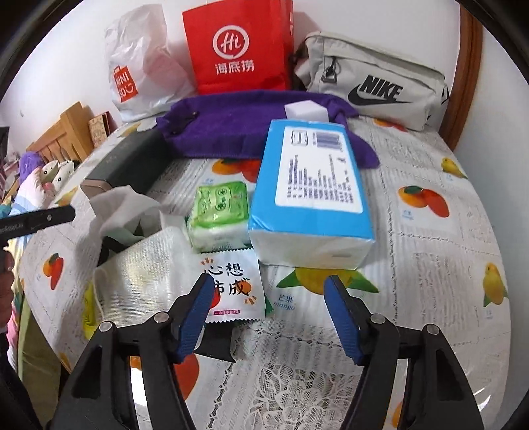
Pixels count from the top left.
Before I do anything, I need to know how wide the box at 309,212 is. Use millimetres. No need to be exact.
Answer:
84 millimetres
